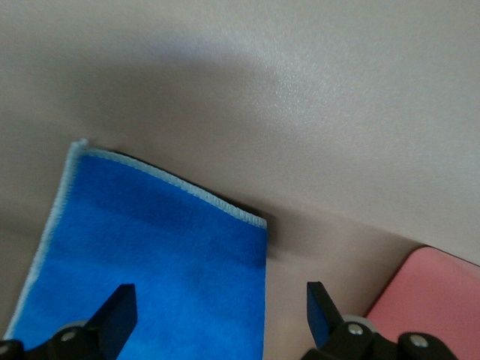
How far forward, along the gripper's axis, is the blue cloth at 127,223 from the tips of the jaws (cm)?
about 2.0 centimetres

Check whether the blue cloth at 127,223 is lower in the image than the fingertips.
no

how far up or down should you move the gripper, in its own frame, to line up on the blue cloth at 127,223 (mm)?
32 millimetres up

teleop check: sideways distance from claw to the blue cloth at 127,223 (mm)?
60 millimetres left

